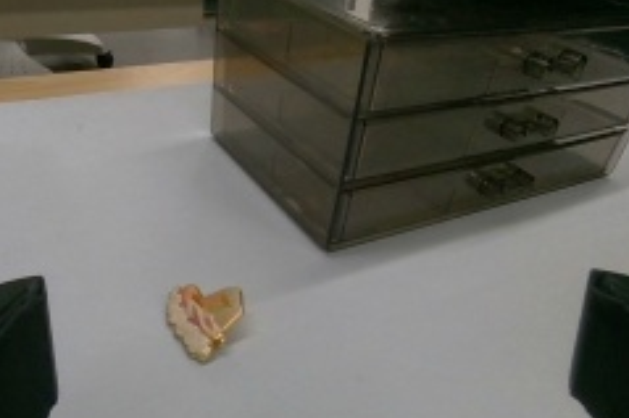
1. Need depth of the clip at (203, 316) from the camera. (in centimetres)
23
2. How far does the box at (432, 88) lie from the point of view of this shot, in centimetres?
25
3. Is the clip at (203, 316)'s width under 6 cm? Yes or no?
Yes.
